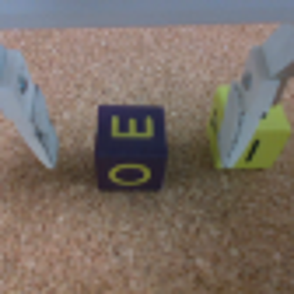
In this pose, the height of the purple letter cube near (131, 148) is 3.4 centimeters.
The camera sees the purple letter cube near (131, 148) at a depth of 17.8 centimeters.
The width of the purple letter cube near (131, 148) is 3.4 centimeters.
